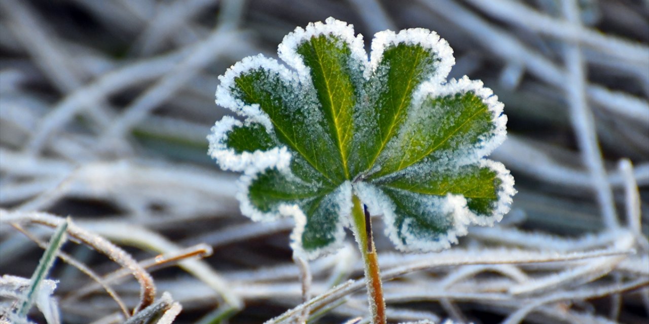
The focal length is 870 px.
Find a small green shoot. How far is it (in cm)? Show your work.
Pixel: (43, 268)
Endpoints: (20, 317), (68, 218)
Apparent size = sqrt((68 - 20)^2 + (317 - 218)^2) = 110 px
Real size: about 1.2 cm
Distance = focal length * real size / apparent size = 870 * 1.2 / 110 = 9.5 cm
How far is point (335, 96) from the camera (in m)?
0.095
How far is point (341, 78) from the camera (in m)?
0.094
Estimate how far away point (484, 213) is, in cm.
9.4
